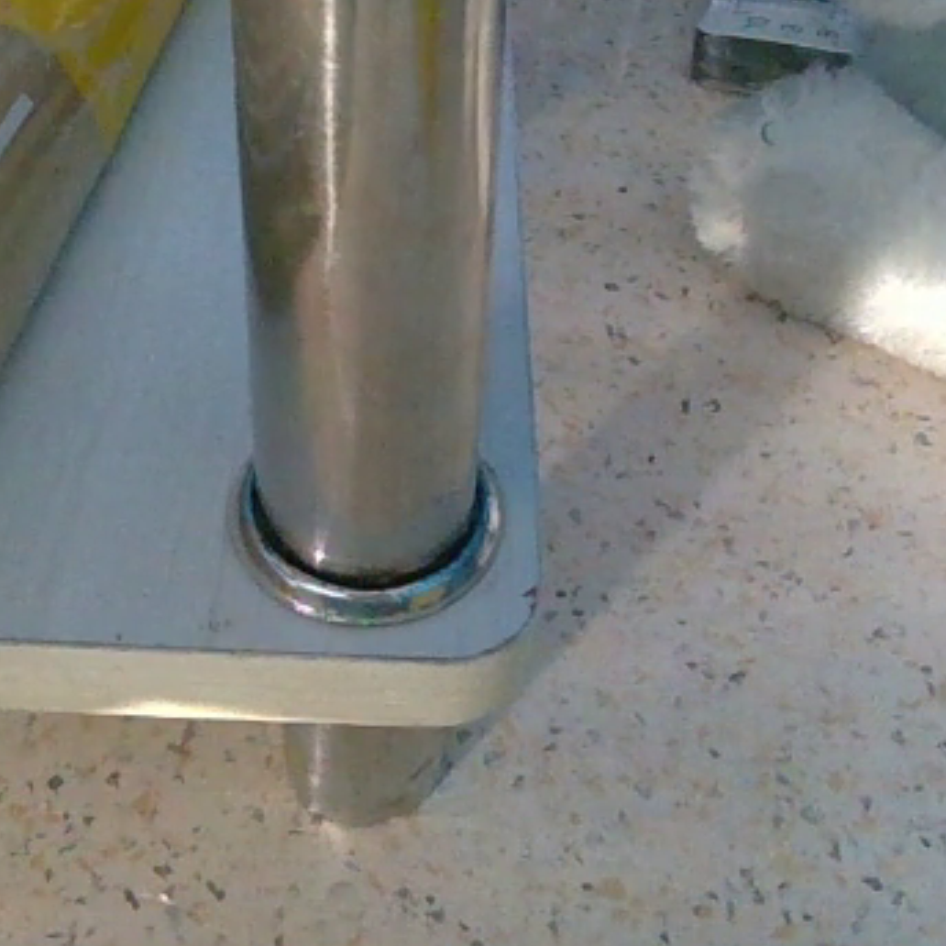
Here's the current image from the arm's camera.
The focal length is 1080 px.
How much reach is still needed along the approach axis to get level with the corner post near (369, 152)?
Estimated 0.6 inches.
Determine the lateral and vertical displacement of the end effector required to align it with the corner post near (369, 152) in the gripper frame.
0.3 inches left and 2.1 inches up.
